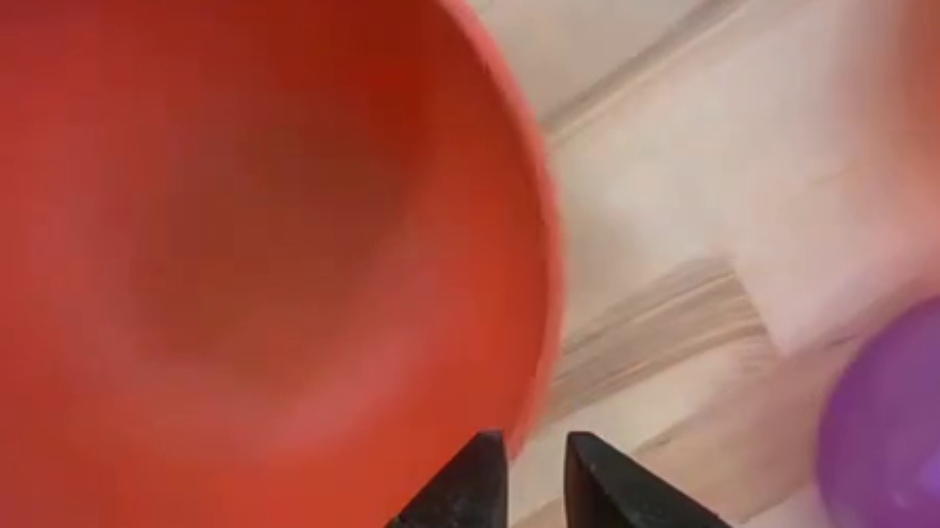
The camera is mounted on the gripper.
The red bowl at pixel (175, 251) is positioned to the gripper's left.
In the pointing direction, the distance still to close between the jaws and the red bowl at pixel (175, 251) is 0.093 m.
